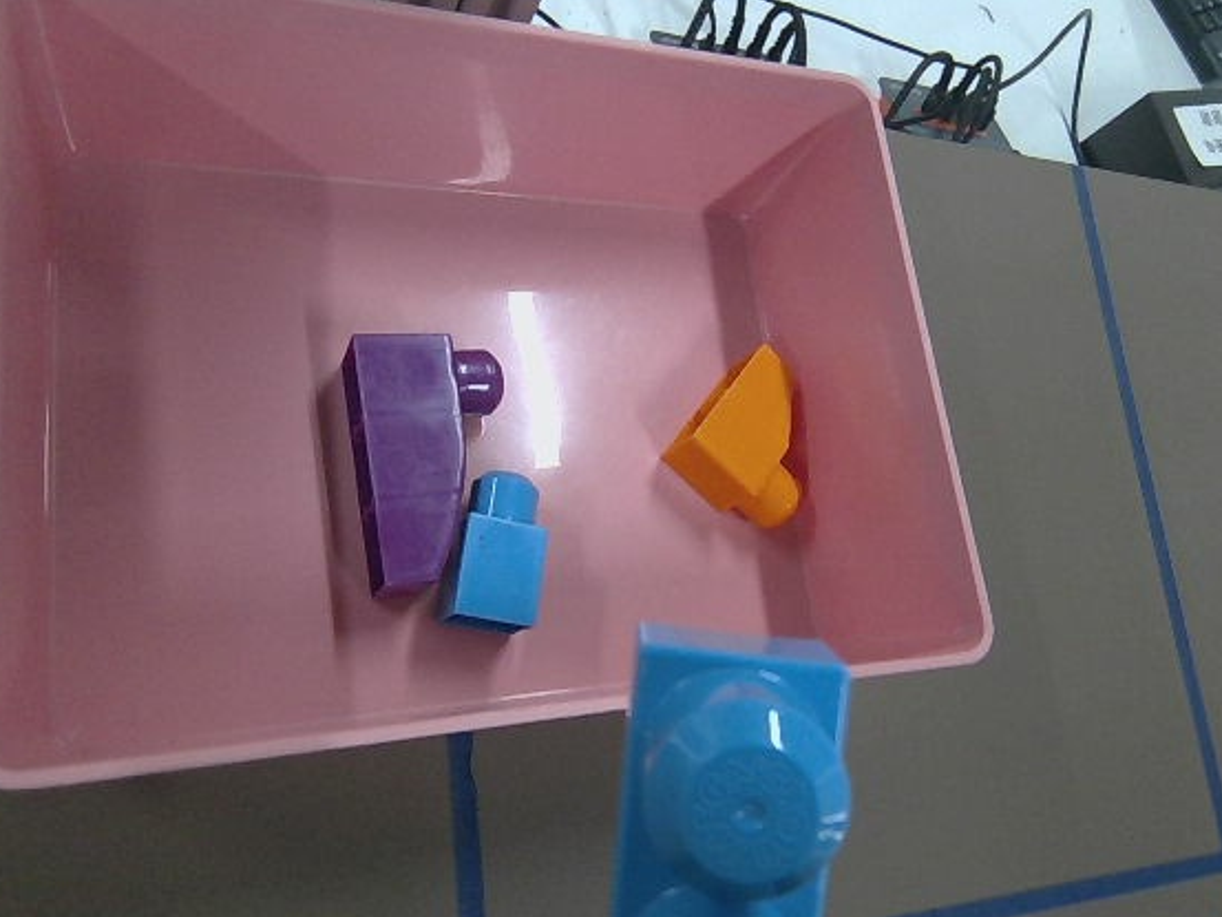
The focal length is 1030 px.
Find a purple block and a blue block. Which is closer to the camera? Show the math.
Purple block: at (409, 390), depth ≈ 38.5 cm
Blue block: at (734, 812), depth ≈ 13.9 cm
Compare the depths: 13.9 < 38.5
Answer: blue block
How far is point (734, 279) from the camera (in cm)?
49.9
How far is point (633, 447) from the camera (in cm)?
45.1
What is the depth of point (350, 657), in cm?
38.0
